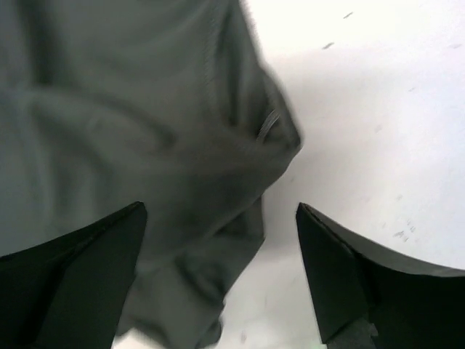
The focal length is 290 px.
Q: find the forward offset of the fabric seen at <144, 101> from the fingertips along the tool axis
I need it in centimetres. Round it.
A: That'd be 8 cm.
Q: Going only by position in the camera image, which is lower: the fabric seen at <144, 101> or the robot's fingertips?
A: In the camera image, the robot's fingertips appear lower than the fabric seen at <144, 101>.
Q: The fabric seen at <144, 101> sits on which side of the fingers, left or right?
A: left
